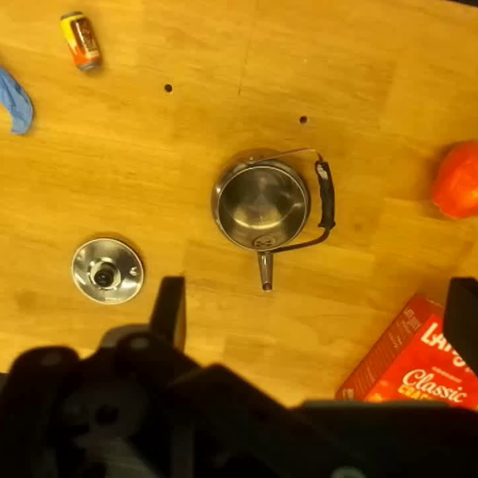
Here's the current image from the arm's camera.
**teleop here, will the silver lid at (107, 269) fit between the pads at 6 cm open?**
no

